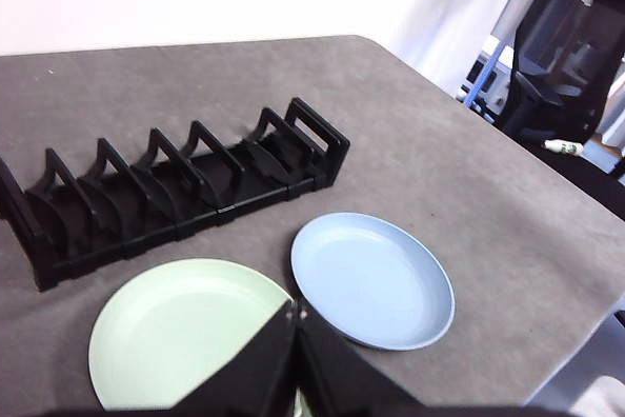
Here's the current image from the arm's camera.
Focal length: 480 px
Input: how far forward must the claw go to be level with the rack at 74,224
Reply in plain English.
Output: Projected onto the approach axis, the distance from the fingertips to the rack at 74,224 comes to 339 millimetres.
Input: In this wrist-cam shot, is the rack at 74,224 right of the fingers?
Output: no
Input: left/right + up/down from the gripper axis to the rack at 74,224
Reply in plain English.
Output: The alignment correction needed for the rack at 74,224 in the gripper's frame is 225 millimetres left and 103 millimetres down.
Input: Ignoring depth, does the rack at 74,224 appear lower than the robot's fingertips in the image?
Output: No.
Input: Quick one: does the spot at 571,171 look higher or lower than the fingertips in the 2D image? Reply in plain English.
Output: The spot at 571,171 is higher in the 2D image.
